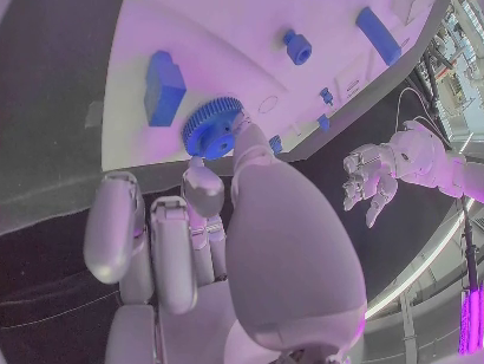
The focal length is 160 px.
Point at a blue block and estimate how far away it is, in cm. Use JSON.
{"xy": [164, 88], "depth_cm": 5.7}
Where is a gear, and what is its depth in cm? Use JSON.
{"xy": [211, 125], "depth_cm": 12.3}
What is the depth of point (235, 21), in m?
0.061
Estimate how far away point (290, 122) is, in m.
0.242
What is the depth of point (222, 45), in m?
0.080
